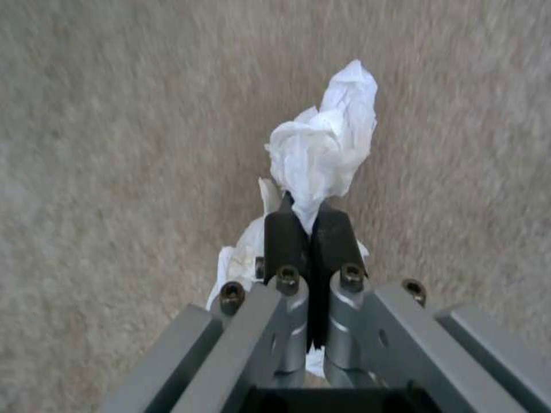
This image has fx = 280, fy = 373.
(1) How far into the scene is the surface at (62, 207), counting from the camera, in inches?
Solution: 6.1 in
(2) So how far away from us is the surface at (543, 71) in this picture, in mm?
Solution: 121 mm
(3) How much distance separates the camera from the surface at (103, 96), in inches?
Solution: 5.8 in
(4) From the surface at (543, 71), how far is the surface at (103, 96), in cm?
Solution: 21.1 cm
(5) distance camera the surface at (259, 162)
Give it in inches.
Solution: 5.5 in
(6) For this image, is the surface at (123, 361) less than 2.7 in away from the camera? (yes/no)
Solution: No
